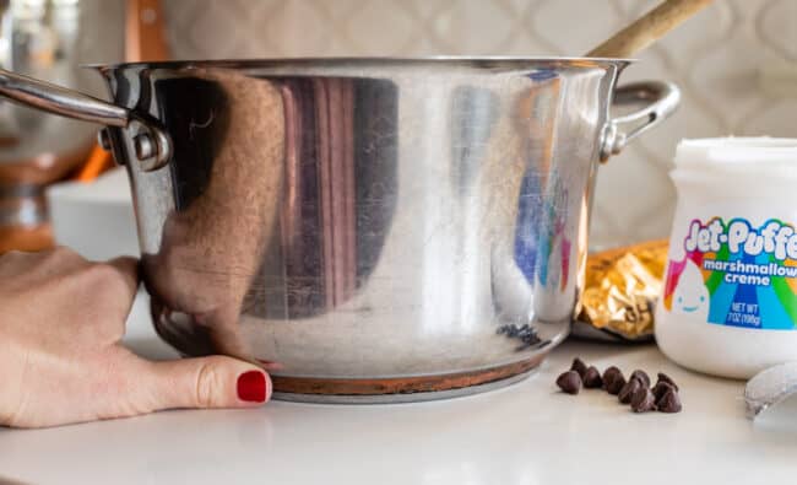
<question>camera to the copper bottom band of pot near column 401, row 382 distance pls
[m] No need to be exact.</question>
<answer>Close to 0.60 meters.</answer>
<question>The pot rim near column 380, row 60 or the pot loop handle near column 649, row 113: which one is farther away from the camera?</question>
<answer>It would be the pot loop handle.</answer>
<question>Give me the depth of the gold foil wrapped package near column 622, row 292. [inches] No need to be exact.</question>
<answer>Maybe 27 inches.</answer>
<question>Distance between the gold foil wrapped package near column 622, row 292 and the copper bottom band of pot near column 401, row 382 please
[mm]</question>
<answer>They're about 139 millimeters apart.</answer>
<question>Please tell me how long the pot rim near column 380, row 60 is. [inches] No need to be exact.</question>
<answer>That's around 8 inches.</answer>
